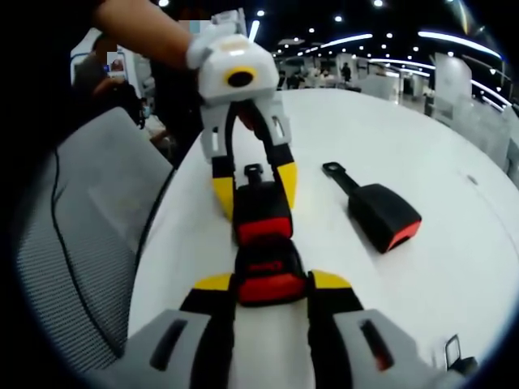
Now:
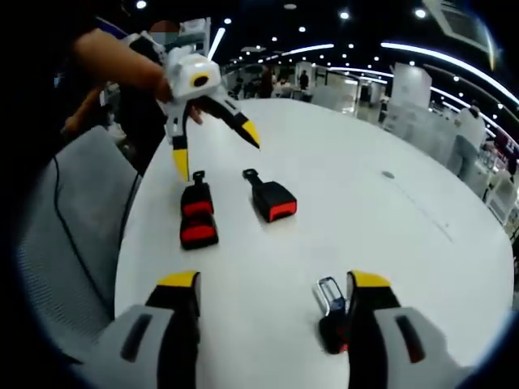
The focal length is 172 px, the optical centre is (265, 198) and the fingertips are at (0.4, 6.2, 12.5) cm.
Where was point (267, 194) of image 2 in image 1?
[378, 208]
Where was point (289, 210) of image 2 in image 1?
[412, 232]
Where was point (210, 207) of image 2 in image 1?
[288, 227]
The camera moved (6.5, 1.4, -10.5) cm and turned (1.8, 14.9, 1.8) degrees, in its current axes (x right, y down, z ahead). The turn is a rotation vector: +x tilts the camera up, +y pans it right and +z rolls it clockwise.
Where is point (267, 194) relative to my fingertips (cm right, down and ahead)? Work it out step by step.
Same point in image 1: (378, 208)
Lens distortion: too large to triangulate
Depth ≈ 25.4 cm
Right of the camera = (x - centre x) × depth / focal length = (267 - 265) × 25.4 / 172 = 0.3 cm
Down from the camera = (y - centre y) × depth / focal length = (194 - 198) × 25.4 / 172 = -0.6 cm
From the fingertips = (right, down, depth) - fingertips = (0.3, -0.6, 25.4) - (0.4, 6.2, 12.5) = (-0.1, -6.8, 12.9) cm
Would closing now pinch that exact spot? no
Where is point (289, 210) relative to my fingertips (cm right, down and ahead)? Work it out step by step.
Same point in image 1: (412, 232)
Lens distortion: too large to triangulate
Depth ≈ 24.6 cm
Right of the camera ≈ 3.6 cm
Down from the camera ≈ 1.7 cm
From the fingertips = (right, down, depth) - fingertips = (3.6, 1.7, 24.6) - (0.4, 6.2, 12.5) = (3.2, -4.5, 12.1) cm
Would closing now pinch that exact spot? no
